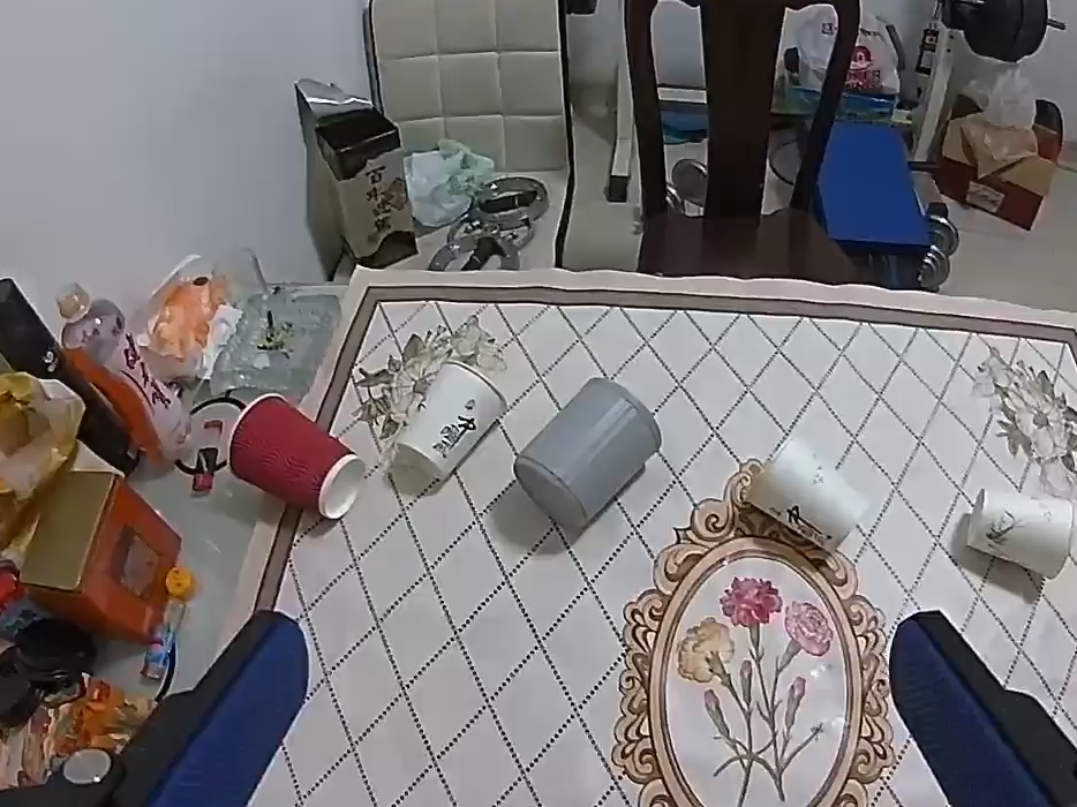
- Let's figure out how wide the grey cup at (586, 455) is. In cm, please. Digits only.
= 8.1
- Where along the depth axis is the red paper cup at (285, 451), counting from the camera, in cm? Digits only.
= 57.3
- So how long's the grey cup at (586, 455), in cm? Digits only.
= 11.9
- Camera distance of the grey cup at (586, 455), in cm? Digits only.
= 56.1
- Checking: how far is the white printed cup at (1022, 529) from my camera right now, in cm? Digits only.
= 51.5
